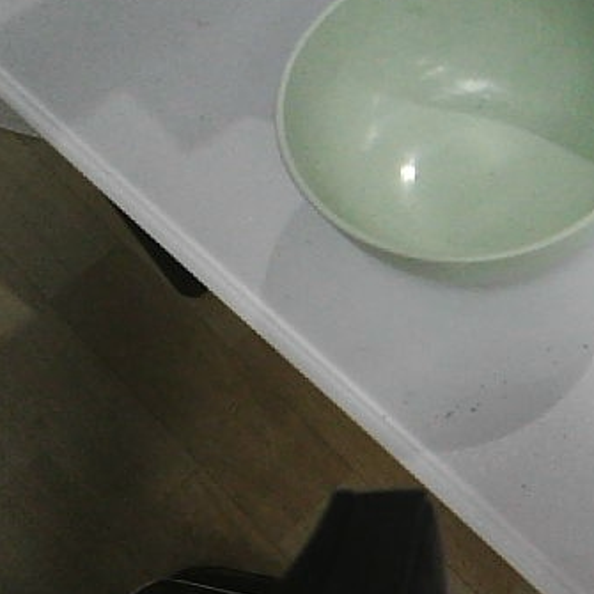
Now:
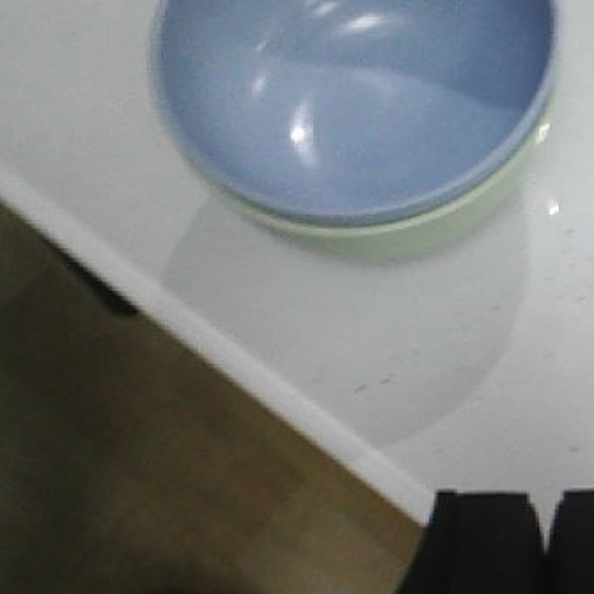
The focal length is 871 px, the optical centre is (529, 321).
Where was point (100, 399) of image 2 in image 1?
[164, 373]
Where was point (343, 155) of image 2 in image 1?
[442, 198]
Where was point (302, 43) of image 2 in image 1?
[413, 89]
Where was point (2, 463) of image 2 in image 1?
[67, 426]
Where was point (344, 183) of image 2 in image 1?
[442, 226]
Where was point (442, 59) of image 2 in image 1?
[544, 112]
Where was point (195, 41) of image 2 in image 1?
[318, 87]
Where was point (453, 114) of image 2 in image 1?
[550, 166]
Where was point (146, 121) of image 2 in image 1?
[258, 148]
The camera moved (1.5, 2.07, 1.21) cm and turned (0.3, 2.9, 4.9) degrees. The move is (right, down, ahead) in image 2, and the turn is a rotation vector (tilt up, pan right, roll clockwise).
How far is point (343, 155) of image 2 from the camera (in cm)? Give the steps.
In image 1: (442, 198)
Lens distortion: small
With the camera's turn undone = (442, 198) rotated by (-0.3, -2.9, -4.9) degrees = (387, 212)
Shift in y = 212 - 155 = 57 px
Pixels from centre = 212 - 321 = -109 px
Depth = (focal length · move down - pixels from centre · move ahead) / shift = (871 · 2.07 - (-109) · 1.21) / 57 = (1802.97 - (-131.89)) / 57 = 1934.86 / 57 = 33.9 cm
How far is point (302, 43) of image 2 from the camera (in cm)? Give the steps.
In image 1: (413, 89)
Lens distortion: small
With the camera's turn undone = (413, 89) rotated by (-0.3, -2.9, -4.9) degrees = (349, 105)
Shift in y = 105 - 43 = 62 px
Pixels from centre = 105 - 321 = -216 px
Depth = (focal length · move down - pixels from centre · move ahead) / shift = (871 · 2.07 - (-216) · 1.21) / 62 = (1802.97 - (-261.36)) / 62 = 2064.33 / 62 = 33.3 cm
